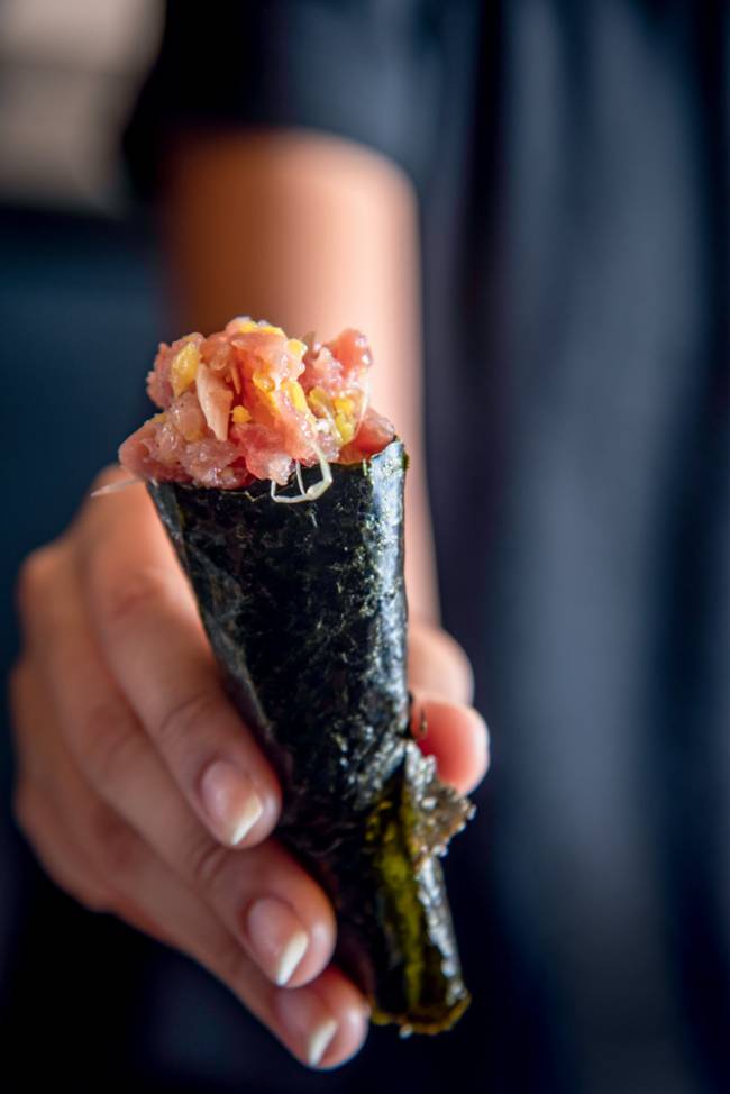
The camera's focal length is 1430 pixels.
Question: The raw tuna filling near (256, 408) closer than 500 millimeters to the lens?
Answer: yes

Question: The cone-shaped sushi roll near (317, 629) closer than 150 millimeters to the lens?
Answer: no

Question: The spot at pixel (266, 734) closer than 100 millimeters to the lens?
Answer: no

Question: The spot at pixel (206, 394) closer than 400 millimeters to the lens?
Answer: yes

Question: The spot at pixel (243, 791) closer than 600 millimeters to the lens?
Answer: yes

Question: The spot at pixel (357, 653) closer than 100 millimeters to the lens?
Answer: no

